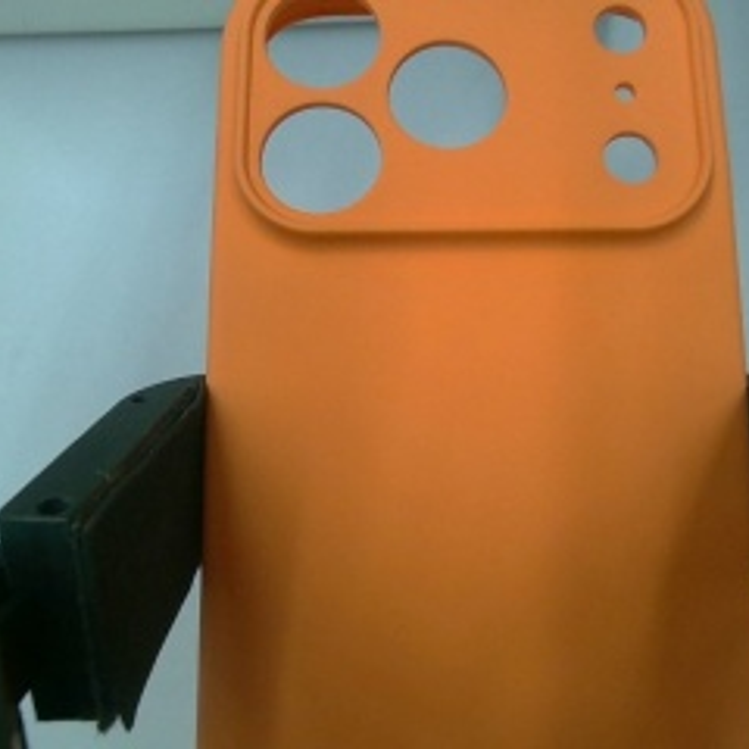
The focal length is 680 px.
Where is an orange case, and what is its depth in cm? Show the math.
Location: (482, 563)
Edges: (210, 374), (744, 374)
Apparent size = 744 − 210 = 534 px
Real size ≈ 6.8 cm
Depth = focal length × real size ÷ apparent size = 680 × 6.8 ÷ 534 = 8.7 cm
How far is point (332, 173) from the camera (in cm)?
23.4
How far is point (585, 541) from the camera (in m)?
0.082
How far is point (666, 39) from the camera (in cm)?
9.1
